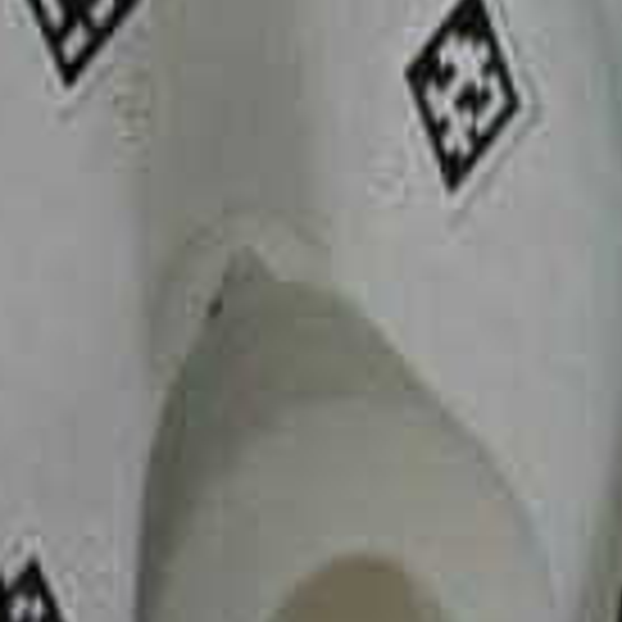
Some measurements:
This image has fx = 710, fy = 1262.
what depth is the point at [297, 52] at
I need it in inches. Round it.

6 in

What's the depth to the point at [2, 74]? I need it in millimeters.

153 mm

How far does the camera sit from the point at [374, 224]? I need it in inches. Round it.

7 in

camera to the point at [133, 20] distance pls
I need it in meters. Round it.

0.16 m

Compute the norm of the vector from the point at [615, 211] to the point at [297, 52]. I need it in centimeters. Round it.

8 cm

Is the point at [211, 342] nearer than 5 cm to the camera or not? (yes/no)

no

